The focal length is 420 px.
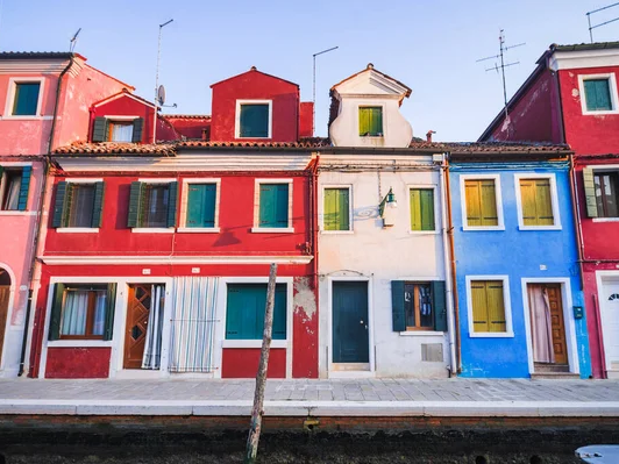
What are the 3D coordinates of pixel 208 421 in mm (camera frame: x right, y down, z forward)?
(-1874, 3539, 7885)

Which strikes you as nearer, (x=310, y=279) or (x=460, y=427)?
(x=460, y=427)

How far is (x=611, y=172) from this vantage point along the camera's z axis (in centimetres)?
1250

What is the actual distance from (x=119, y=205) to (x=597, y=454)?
41.9ft

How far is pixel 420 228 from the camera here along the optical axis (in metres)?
12.6

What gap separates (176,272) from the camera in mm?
12366

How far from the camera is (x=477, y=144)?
14419mm

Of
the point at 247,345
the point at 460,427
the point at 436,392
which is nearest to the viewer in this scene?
the point at 460,427

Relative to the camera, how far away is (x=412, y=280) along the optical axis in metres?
12.2

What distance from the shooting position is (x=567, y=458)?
291 inches

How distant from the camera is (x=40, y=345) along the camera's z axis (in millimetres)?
12017

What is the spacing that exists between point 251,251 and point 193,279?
1.85 meters

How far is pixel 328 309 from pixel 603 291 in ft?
26.4

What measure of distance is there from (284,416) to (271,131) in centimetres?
893

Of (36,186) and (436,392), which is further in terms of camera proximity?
(36,186)

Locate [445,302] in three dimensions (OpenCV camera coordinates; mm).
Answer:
(3931, 2055, 11972)

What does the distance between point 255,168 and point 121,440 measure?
7861 millimetres

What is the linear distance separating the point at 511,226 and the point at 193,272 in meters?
9.51

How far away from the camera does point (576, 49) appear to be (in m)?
12.7

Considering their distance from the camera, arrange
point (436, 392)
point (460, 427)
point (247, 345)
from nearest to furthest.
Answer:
point (460, 427) < point (436, 392) < point (247, 345)

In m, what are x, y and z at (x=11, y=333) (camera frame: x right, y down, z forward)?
(-8.33, 2.83, 12.03)

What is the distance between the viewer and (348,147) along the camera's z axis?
12.8m

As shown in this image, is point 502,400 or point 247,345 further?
point 247,345
